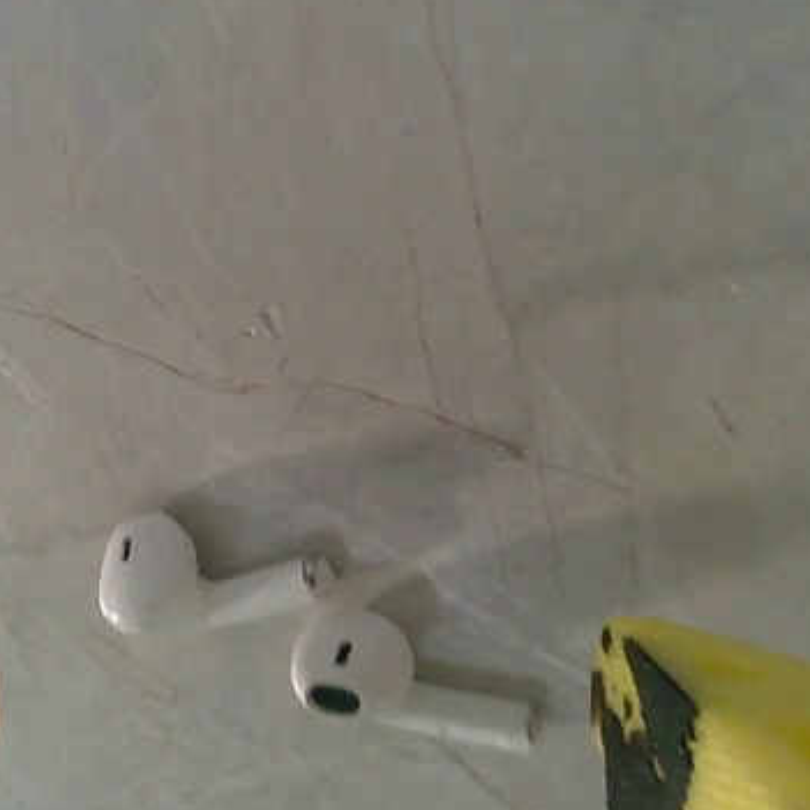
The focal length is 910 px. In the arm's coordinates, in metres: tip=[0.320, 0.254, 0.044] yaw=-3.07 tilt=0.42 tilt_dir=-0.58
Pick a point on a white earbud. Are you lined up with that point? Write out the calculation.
White earbud: at (351, 665)
Spot straight below the gripper: (368, 541)
Error right in the picture ≈ 0.001 m
Error up in the picture ≈ -0.011 m
Picture right, in the arm's axes = (cos(yaw), sin(yaw)) = (cos(-3.07), sin(-3.07)) = (-0.997, -0.072)
Picture up, in the arm's axes = (-sin(yaw), cos(yaw)) = (0.072, -0.997)
Move = error right · picture right + error up · picture up = 0.001 · (-0.997, -0.072) + (-0.011) · (0.072, -0.997) = (-0.002, 0.011) m
Target = tip + move = (0.320, 0.254) + (-0.002, 0.011) = (0.318, 0.265) m
Length of the move = √((-0.002)² + 0.011²) = 0.011 m
Lined up (within 0.02 m)? 0.011 < 0.02, so yes
